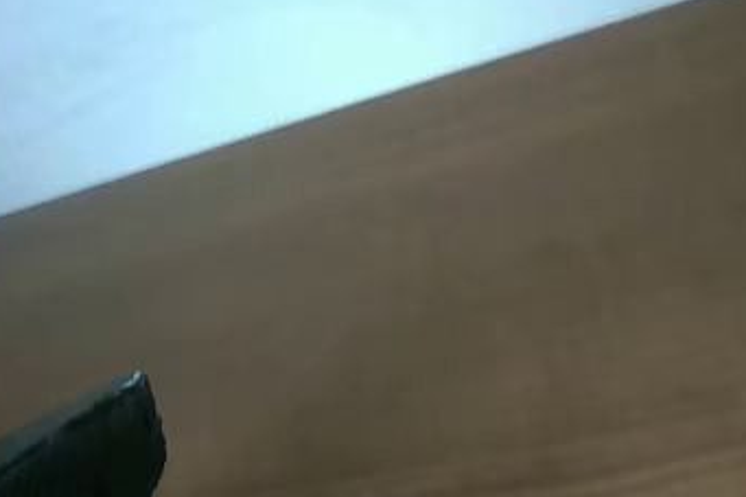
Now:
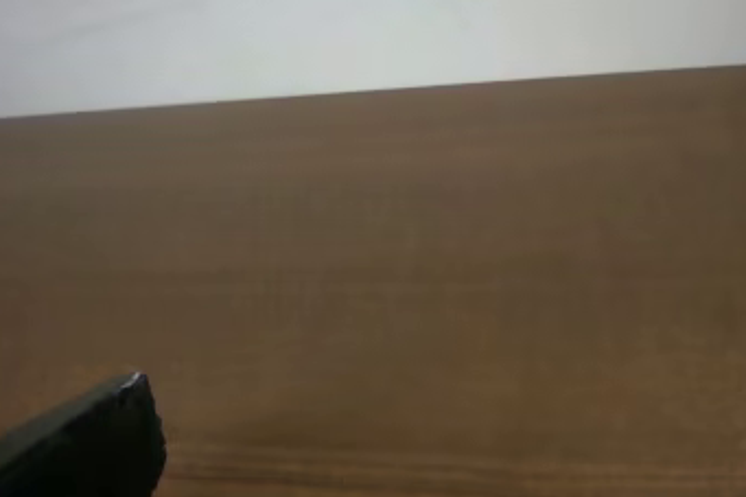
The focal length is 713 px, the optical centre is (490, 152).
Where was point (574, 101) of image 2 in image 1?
[540, 75]
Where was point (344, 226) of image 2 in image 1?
[358, 254]
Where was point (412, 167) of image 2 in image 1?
[405, 179]
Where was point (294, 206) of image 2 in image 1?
[308, 244]
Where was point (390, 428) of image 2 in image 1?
[441, 440]
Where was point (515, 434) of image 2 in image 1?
[547, 423]
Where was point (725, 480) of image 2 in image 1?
[730, 426]
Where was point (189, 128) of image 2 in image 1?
[191, 182]
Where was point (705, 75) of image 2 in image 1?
[658, 18]
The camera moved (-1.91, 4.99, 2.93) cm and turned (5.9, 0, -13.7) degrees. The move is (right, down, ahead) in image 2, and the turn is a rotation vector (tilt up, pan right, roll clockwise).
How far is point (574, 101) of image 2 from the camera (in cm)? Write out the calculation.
In image 1: (540, 75)
Lens distortion: small
With the camera's turn undone = (540, 75) rotated by (-5.9, 0, 13.7) degrees = (548, 162)
Shift in y = 162 − 101 = 61 px
Pixels from centre = 162 − 152 = 10 px
Depth = (focal length × move down − pixels from centre × move ahead) / shift = (713 × 4.99 − 10 × 2.93) / 61 = (3557.87 − 29.3) / 61 = 3528.57 / 61 = 57.8 cm
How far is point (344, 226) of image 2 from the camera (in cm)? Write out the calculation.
In image 1: (358, 254)
Lens distortion: small
With the camera's turn undone = (358, 254) rotated by (-5.9, 0, 13.7) degrees = (326, 294)
Shift in y = 294 − 226 = 68 px
Pixels from centre = 294 − 152 = 142 px
Depth = (focal length × move down − pixels from centre × move ahead) / shift = (713 × 4.99 − 142 × 2.93) / 68 = (3557.87 − 416.06) / 68 = 3141.81 / 68 = 46.2 cm
